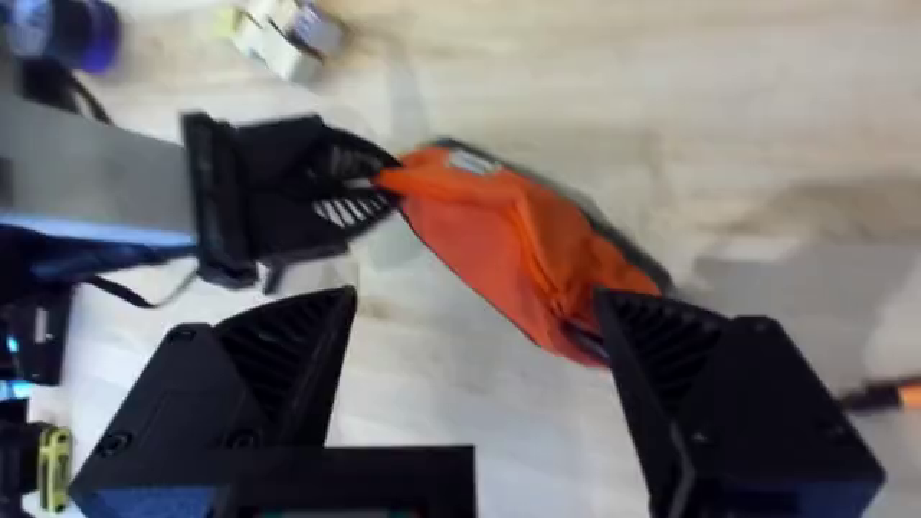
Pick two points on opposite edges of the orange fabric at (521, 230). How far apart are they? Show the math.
Actual size ≈ 7.8 cm
Endpoints: (474, 287), (554, 193)
Size in pixels = √((554 − 474)² + (287 − 193)²) = 123 px
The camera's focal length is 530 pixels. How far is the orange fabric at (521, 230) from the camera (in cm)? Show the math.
Distance = focal length × actual size / size in pixels = 530 × 7.8 / 123 = 33.6 cm
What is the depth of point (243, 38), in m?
0.513
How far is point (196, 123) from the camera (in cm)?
30.7
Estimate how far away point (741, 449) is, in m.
0.102
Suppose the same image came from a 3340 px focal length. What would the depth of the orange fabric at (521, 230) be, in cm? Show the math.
Distance = focal length × actual size / size in pixels = 3340 × 7.8 / 123 = 211.8 cm
